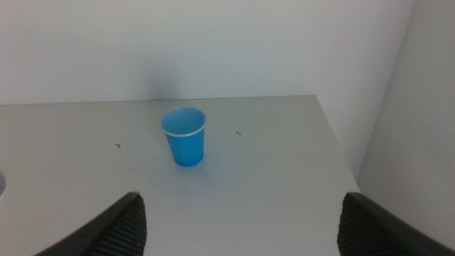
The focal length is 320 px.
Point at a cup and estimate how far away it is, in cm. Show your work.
Location: (185, 137)
Endpoints: (183, 107), (183, 166)
Apparent size = 166 - 107 = 59 px
True size ≈ 9.4 cm
Distance from the camera = focal length · true size / apparent size = 320 · 9.4 / 59 = 51.0 cm
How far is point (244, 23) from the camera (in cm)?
57.9
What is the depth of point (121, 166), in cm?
53.2
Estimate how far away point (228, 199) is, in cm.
46.8
